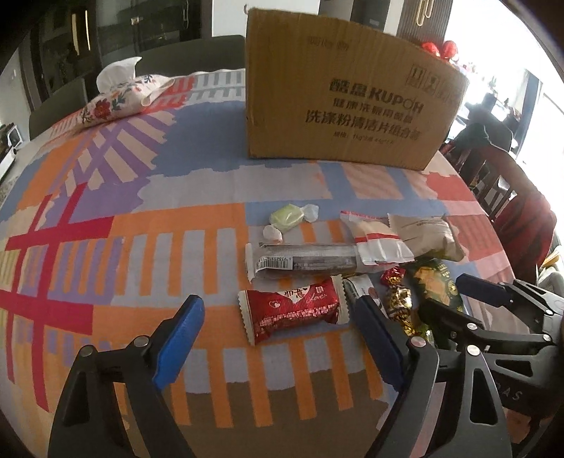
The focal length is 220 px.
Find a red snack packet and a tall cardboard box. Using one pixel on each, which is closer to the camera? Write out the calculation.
Red snack packet: pixel (267, 312), depth: about 11.7 cm
Tall cardboard box: pixel (335, 90), depth: about 14.6 cm
Compare the depths: 11.7 < 14.6
Answer: red snack packet
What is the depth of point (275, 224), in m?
0.160
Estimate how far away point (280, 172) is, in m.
0.203
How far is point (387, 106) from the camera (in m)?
0.157
